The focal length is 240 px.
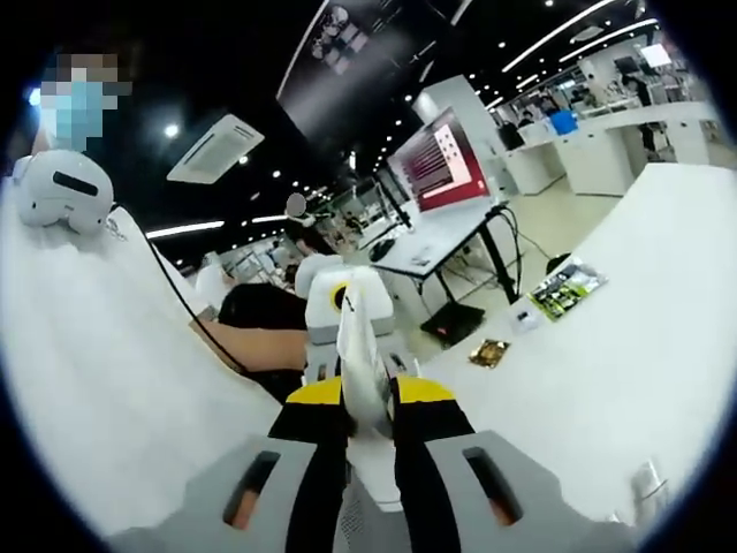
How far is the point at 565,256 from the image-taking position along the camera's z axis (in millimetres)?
1054

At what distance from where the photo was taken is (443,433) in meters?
0.063

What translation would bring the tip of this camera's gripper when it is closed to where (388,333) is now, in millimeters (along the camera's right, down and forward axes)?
(5, 0, 85)

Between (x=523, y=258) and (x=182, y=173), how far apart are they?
3357 millimetres

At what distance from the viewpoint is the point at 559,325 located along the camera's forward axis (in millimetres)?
311

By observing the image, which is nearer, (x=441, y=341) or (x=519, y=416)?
(x=519, y=416)

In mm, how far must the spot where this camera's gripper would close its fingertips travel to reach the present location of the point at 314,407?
57

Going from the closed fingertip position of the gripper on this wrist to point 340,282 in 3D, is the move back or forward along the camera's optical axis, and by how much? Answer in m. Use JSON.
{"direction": "forward", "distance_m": 0.065}

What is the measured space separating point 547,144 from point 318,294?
12.799 feet

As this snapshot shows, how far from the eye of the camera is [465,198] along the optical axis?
0.543m

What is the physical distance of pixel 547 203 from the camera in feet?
7.742

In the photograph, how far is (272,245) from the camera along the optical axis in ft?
14.537

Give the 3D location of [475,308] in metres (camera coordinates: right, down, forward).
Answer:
(0.722, 0.253, 1.569)

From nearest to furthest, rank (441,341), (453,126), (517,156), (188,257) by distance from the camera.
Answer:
(453,126)
(441,341)
(517,156)
(188,257)

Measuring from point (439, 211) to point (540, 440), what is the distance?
610 mm

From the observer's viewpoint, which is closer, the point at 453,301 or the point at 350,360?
the point at 350,360

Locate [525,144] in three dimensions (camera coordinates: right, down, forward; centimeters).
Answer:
(208.2, -171.1, 245.7)

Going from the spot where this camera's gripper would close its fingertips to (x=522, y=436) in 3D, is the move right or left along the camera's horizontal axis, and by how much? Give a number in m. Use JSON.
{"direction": "right", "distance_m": 0.176}

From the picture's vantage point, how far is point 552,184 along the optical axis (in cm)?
271.1

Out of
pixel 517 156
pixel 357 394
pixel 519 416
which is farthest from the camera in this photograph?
pixel 517 156

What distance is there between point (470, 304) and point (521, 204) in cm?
210.8

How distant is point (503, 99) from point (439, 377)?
6.003 metres

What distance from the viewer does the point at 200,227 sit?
3.636 metres

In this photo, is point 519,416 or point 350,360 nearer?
point 350,360

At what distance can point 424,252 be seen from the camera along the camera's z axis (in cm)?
49.9

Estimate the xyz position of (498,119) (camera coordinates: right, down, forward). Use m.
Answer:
(2.794, -3.352, 4.038)
